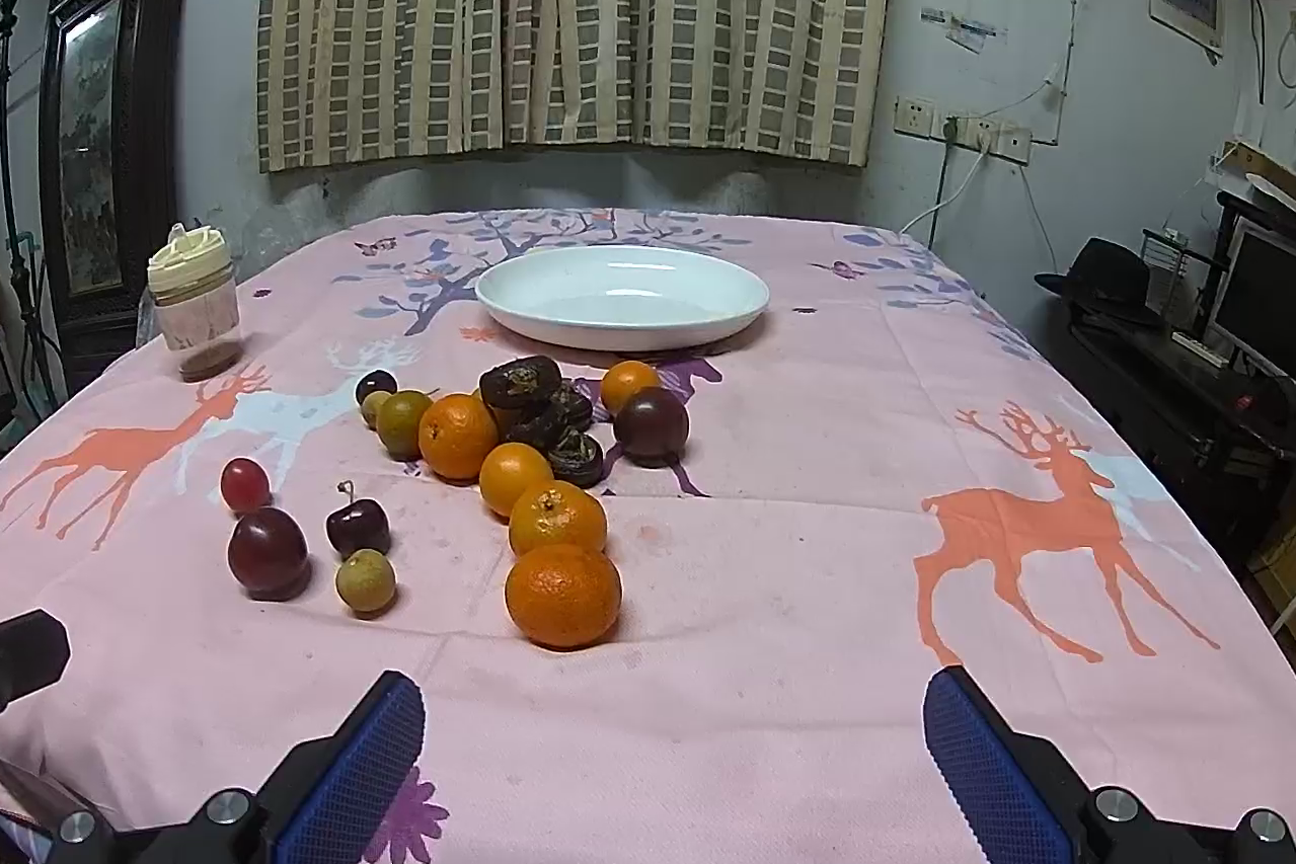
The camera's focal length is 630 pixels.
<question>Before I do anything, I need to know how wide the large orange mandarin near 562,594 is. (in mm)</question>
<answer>43</answer>
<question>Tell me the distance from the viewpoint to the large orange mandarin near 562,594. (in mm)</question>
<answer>219</answer>
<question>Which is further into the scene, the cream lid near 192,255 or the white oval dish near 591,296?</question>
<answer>white oval dish</answer>
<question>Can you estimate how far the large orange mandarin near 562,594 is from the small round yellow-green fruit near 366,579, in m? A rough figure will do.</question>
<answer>0.09</answer>
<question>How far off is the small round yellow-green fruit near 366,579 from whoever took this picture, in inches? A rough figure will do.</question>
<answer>9</answer>
